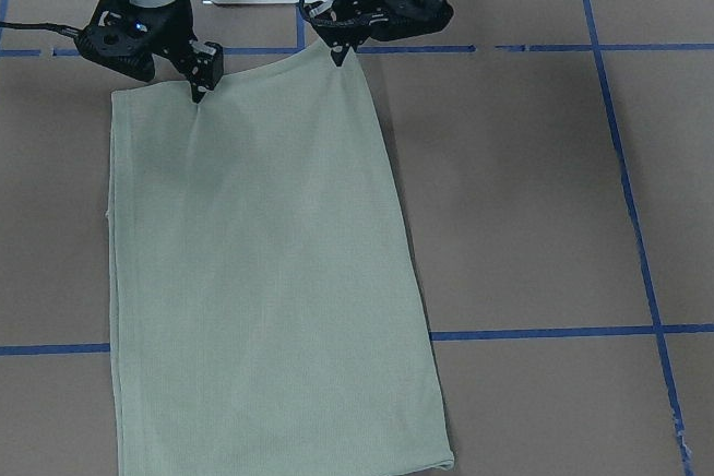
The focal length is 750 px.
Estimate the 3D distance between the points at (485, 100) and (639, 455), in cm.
46.7
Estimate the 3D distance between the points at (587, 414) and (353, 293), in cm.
28.7
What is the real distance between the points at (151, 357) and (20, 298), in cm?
17.0
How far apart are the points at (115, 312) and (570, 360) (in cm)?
50.5
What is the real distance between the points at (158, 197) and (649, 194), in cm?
59.8
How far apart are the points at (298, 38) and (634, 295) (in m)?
0.538
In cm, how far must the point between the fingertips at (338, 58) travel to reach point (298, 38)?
11.8
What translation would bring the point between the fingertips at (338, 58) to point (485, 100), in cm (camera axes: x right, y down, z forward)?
18.9, 4.0, 6.3
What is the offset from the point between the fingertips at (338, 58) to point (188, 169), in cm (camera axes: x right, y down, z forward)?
-18.3, 13.5, 0.0
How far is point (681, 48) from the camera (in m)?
1.028
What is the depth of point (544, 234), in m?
0.903
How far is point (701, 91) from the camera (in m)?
1.008
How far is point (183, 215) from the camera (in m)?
0.887
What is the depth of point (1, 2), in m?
1.009
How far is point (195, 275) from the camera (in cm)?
85.2
